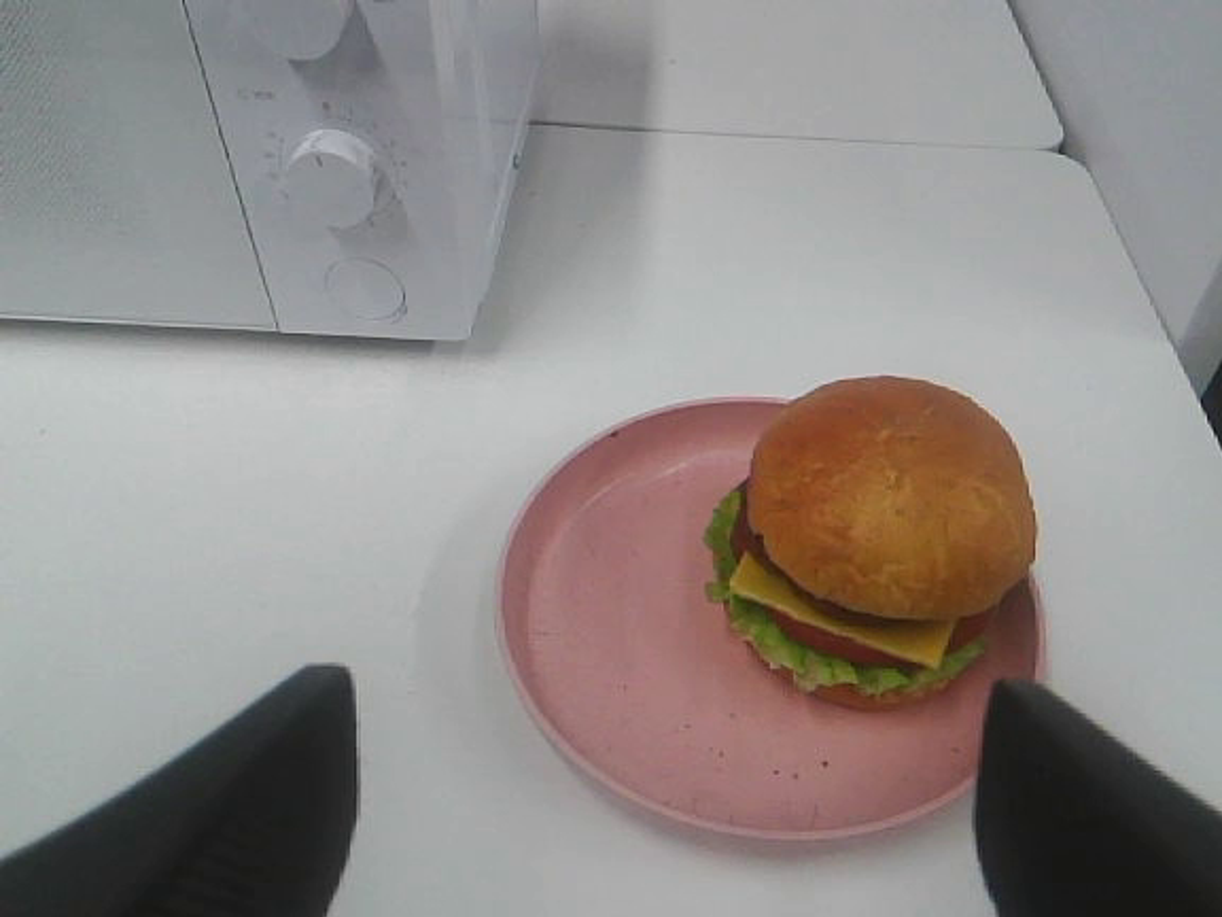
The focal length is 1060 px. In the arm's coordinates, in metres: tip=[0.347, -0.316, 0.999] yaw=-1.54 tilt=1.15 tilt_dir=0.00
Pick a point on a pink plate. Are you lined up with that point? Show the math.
Pink plate: at (618, 639)
Spot straight below the gripper: below the image
Error right in the image ≈ -0.004 m
Error up in the image ≈ 0.174 m
Image right, in the arm's axes = (cos(yaw), sin(yaw)) = (cos(-1.54), sin(-1.54)) = (0.031, -1.000)
Image up, in the arm's axes = (-sin(yaw), cos(yaw)) = (1.000, 0.031)
Move = error right * image right + error up * image up = -0.004 * (0.031, -1.000) + 0.174 * (1.000, 0.031) = (0.174, 0.009) m
Goal = tip + move = (0.347, -0.316) + (0.174, 0.009) = (0.521, -0.307) m
Distance to move = sqrt(0.174^2 + 0.009^2) = 0.174 m
Lined up (within 0.02 m)? 0.174 >= 0.02, so no
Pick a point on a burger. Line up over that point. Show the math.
Burger: at (889, 542)
Spot straight below the gripper: below the image
Error right in the image ≈ 0.081 m
Error up in the image ≈ 0.159 m
Image right, in the arm's axes = (cos(yaw), sin(yaw)) = (cos(-1.54), sin(-1.54)) = (0.031, -1.000)
Image up, in the arm's axes = (-sin(yaw), cos(yaw)) = (1.000, 0.031)
Move = error right * image right + error up * image up = 0.081 * (0.031, -1.000) + 0.159 * (1.000, 0.031) = (0.162, -0.076) m
Goal = tip + move = (0.347, -0.316) + (0.162, -0.076) = (0.509, -0.392) m
Distance to move = sqrt(0.162^2 + (-0.076)^2) = 0.179 m
Lined up already (within 0.02 m)? 0.179 >= 0.02, so no
